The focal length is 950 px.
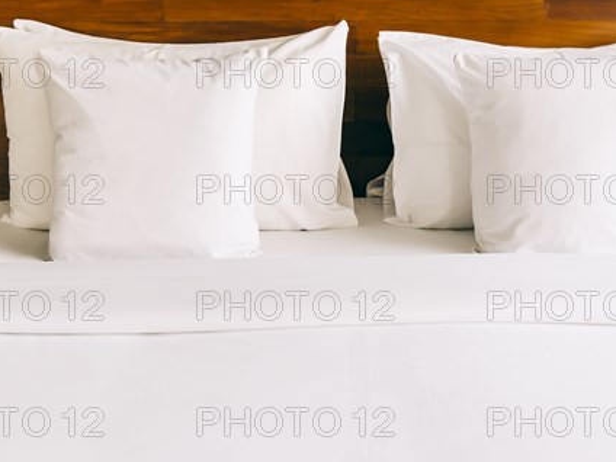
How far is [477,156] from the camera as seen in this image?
2.20 m

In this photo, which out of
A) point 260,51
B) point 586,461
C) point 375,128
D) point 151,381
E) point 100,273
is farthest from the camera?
point 375,128

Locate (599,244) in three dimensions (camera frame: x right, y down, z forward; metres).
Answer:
(0.64, 0.03, 2.06)

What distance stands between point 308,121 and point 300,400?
1.07 meters

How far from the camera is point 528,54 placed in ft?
7.74

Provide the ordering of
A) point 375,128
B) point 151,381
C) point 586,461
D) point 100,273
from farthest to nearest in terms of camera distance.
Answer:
point 375,128 → point 100,273 → point 151,381 → point 586,461

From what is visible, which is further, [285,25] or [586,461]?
[285,25]

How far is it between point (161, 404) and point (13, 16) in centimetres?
162

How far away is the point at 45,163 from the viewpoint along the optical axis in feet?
7.80

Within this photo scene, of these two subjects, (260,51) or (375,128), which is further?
(375,128)

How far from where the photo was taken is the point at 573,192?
2.05 m

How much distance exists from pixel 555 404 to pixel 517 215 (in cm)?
72

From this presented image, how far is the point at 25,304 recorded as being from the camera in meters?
1.75

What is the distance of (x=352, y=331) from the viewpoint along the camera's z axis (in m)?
1.71

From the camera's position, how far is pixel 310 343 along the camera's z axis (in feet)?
5.46

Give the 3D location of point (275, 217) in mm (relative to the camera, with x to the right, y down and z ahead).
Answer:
(-81, -34, 2371)

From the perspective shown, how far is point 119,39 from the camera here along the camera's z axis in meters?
2.69

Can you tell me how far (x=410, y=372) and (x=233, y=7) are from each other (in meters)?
1.47

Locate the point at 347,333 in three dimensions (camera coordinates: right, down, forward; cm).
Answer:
(7, 18, 170)

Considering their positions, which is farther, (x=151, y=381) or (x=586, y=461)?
(x=151, y=381)

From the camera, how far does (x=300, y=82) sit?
237 cm

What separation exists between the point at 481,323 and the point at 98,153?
920 millimetres

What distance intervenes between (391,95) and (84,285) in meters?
1.00
